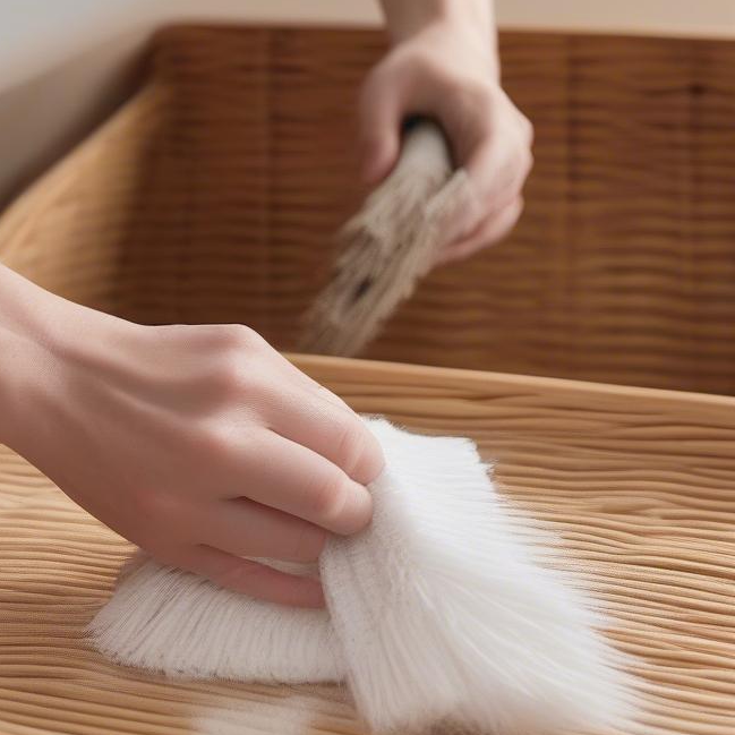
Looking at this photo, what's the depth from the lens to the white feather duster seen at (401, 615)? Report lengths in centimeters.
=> 68.3 cm
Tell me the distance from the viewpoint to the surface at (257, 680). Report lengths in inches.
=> 27.5 in
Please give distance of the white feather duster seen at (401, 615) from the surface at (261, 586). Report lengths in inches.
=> 2.3 in
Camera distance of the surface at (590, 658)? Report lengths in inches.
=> 27.1 in
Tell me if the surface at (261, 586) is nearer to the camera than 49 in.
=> yes
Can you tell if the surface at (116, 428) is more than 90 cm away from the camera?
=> no
